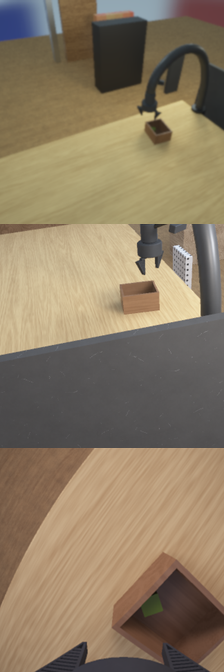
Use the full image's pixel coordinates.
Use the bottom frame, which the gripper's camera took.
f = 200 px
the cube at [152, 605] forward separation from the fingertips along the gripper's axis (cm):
7.7
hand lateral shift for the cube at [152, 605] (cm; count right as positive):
3.4
